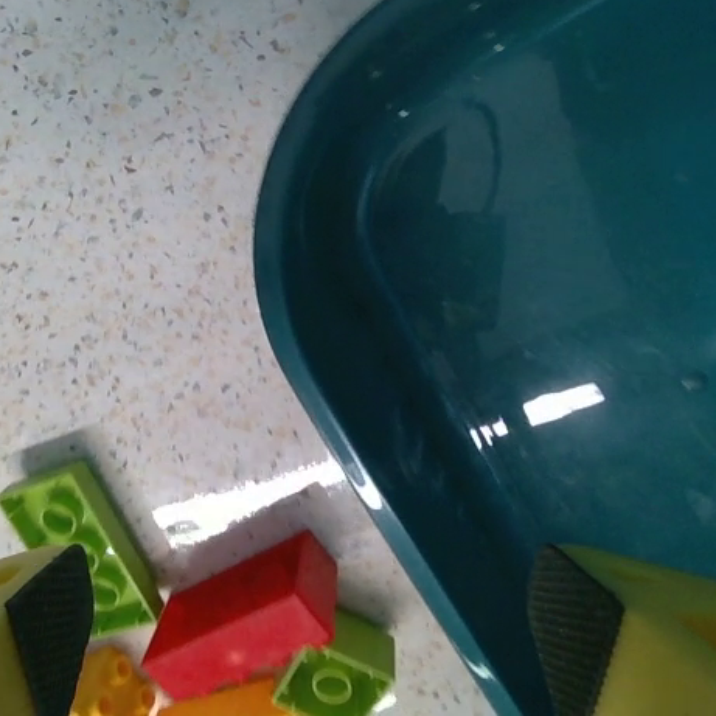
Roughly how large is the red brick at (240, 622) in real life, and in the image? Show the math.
True size ≈ 6.8 cm
Edges: (145, 668), (335, 577)
Apparent size = √((335 − 145)² + (668 − 577)²) = 211 px
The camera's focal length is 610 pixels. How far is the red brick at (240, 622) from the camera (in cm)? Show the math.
Distance = focal length × true size / apparent size = 610 × 6.8 / 211 = 19.7 cm
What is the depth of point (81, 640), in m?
0.090
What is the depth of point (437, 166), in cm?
16.0
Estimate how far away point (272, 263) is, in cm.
11.7
